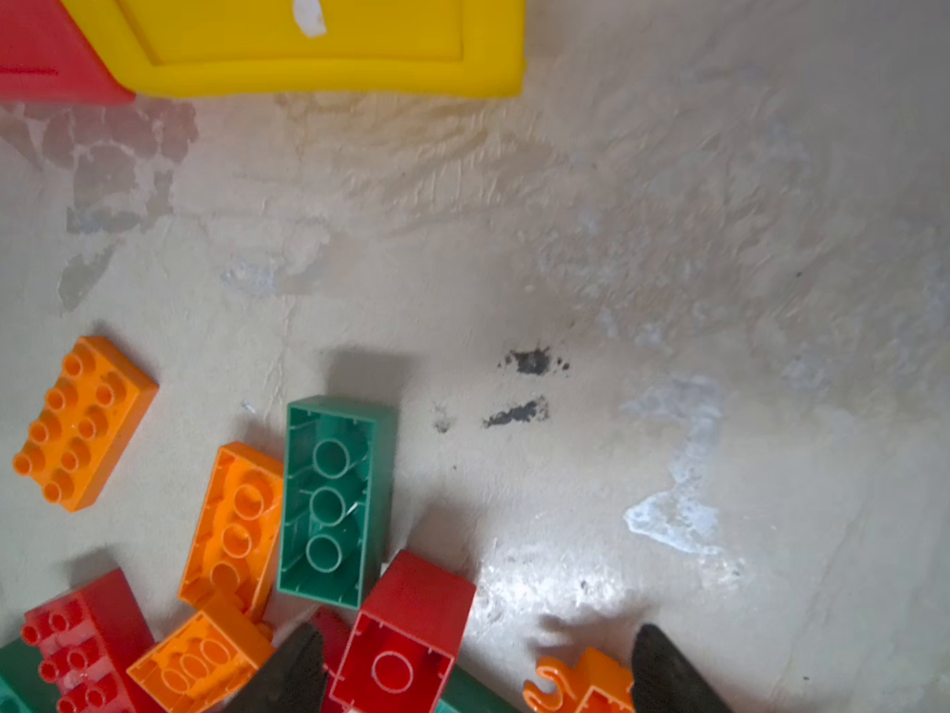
In the real world, the longest dimension of the orange brick at (102,394) is about 6.4 centimeters.
Comparing the yellow bin at (170,46) with the green brick at (3,699), the nearer to the camera is the yellow bin.
